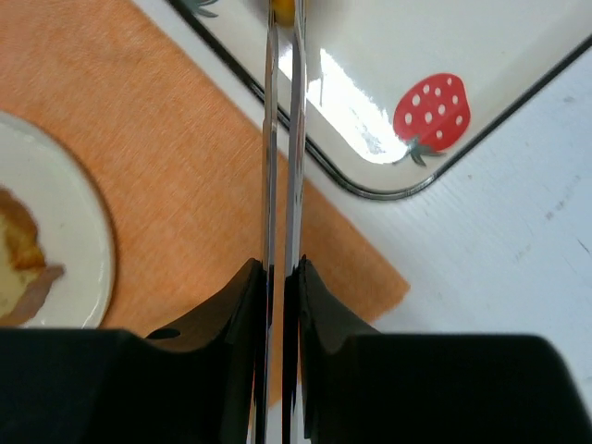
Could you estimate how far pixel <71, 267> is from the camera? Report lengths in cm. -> 26.5cm
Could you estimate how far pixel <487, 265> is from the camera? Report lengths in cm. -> 24.8cm
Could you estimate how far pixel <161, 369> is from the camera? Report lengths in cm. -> 4.2cm
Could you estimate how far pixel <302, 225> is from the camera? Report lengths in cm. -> 23.9cm
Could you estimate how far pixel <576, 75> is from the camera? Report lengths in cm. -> 22.3cm
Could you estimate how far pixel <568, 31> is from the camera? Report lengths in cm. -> 21.5cm
